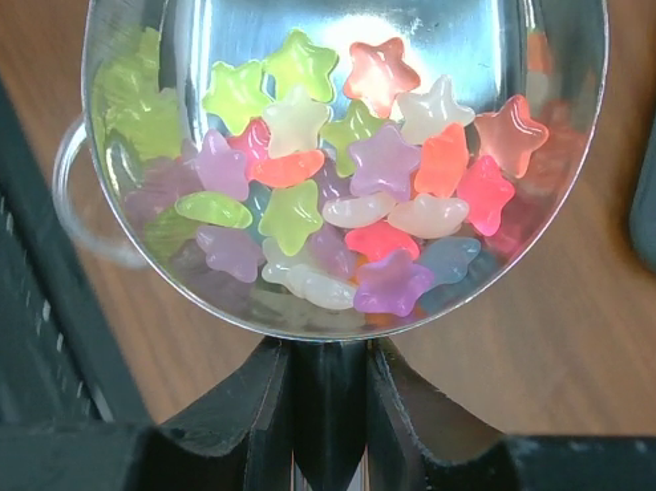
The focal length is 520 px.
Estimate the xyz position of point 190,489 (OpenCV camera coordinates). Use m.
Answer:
(-0.013, 0.023, 0.049)

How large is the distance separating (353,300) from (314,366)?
0.69 inches

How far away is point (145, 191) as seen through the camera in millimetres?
115

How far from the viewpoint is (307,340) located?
11.4cm

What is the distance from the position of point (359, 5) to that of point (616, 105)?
324 mm

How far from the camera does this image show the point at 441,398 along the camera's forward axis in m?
0.091

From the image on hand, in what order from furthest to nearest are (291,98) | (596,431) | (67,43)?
(67,43), (596,431), (291,98)

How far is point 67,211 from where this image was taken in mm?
364

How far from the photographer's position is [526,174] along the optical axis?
11.6cm

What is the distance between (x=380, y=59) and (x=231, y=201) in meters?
0.046

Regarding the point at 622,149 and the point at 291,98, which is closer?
the point at 291,98

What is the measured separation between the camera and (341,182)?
0.387 feet

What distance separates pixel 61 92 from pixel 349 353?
1.146 feet

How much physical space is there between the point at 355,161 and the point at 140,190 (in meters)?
0.047

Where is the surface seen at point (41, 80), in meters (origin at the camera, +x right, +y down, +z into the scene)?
(-0.203, -0.117, 0.377)

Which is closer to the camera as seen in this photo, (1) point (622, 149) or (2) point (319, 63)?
(2) point (319, 63)

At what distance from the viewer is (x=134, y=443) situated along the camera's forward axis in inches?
1.55

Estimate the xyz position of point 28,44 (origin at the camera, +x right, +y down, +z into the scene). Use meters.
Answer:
(-0.214, -0.143, 0.380)

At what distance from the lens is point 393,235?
11.6 centimetres

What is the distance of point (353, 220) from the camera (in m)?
0.117

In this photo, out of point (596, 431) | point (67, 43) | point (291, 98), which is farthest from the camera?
point (67, 43)

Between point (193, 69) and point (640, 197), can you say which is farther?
point (640, 197)

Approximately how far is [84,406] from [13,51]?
0.841 feet
